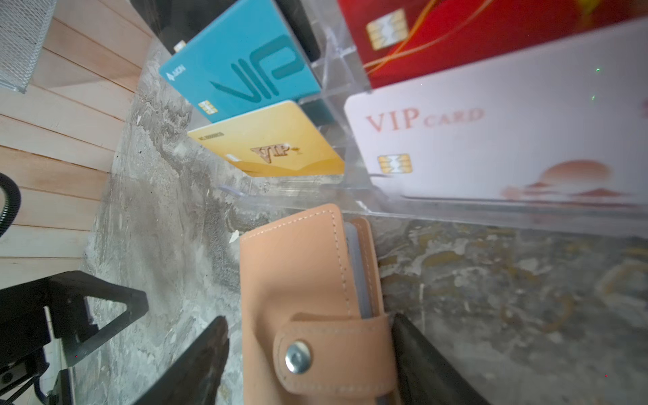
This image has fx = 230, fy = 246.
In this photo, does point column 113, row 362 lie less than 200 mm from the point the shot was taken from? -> no
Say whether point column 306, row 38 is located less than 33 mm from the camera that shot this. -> no
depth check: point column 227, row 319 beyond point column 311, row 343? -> yes
